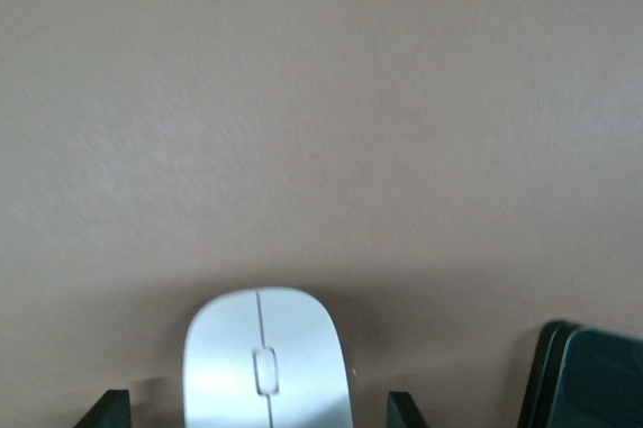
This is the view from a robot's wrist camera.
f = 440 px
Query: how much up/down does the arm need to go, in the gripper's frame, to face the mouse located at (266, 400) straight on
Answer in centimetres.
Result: Up 0.8 cm
